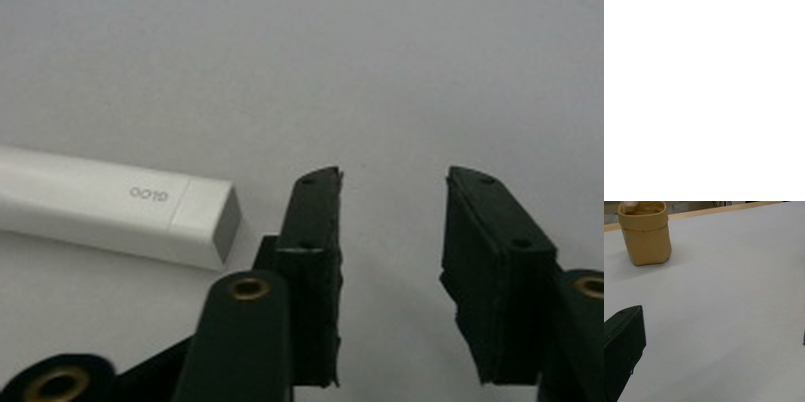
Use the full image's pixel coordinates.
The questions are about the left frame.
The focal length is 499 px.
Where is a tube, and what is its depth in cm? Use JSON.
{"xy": [63, 201], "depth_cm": 13.1}
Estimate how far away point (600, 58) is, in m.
0.19
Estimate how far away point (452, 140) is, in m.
0.17
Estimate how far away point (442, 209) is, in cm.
15.0
